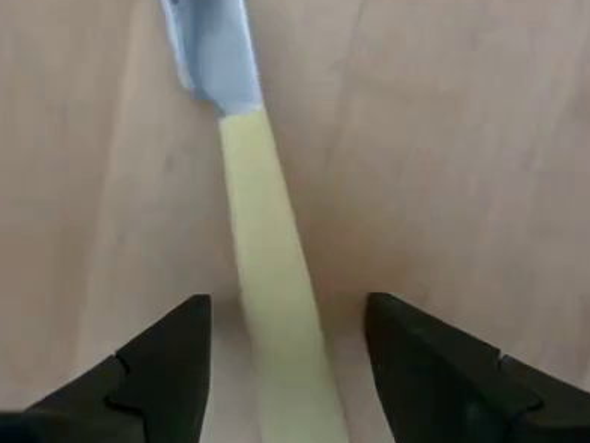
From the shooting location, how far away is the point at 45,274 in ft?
0.35

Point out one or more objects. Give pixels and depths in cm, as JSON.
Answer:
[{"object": "knife", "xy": [268, 287], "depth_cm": 10.5}]

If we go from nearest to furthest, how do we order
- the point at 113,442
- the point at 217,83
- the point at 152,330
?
the point at 113,442, the point at 152,330, the point at 217,83

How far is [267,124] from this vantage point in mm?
103

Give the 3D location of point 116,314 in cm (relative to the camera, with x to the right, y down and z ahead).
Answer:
(-4.1, 2.1, 10.8)

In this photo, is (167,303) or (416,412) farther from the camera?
(167,303)

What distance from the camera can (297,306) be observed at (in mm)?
106

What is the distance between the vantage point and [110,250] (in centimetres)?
10.6

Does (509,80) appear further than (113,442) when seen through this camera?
Yes

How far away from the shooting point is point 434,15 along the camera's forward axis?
10.3cm

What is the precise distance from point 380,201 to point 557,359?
53 mm

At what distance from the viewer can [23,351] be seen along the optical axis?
108 millimetres

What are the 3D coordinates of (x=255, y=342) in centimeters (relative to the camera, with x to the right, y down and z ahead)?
(-0.9, 2.7, 10.7)

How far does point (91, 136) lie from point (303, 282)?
2.22 inches

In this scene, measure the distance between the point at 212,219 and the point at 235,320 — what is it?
23 millimetres

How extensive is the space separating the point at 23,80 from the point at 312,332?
84 millimetres

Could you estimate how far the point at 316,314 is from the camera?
0.352 ft

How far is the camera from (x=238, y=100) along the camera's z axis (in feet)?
0.34
